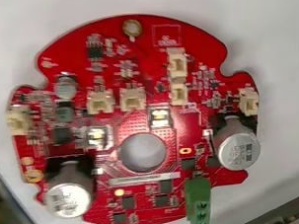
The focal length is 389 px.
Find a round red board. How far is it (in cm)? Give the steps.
Location: (133, 123)
Opposite edges: (6, 114), (257, 127)
Size in pixels = sqrt((257 - 6)^2 + (127 - 114)^2) = 251 px
True size: about 8.9 cm
Depth = focal length * true size / size in pixels = 389 * 8.9 / 251 = 13.8 cm
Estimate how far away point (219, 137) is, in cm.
14.3
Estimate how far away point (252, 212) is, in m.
0.177
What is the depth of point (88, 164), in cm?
14.5
